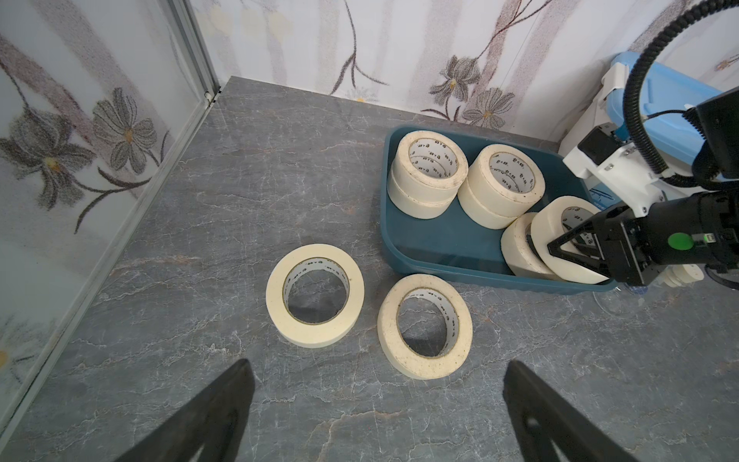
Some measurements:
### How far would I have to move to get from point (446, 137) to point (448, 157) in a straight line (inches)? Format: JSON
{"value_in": 1.3}

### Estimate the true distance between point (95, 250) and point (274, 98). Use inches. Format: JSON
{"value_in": 14.6}

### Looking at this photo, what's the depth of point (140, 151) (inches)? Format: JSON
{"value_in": 16.0}

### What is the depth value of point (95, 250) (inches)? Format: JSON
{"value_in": 13.6}

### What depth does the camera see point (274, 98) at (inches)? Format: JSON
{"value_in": 20.6}

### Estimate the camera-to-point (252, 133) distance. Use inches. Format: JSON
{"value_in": 18.4}

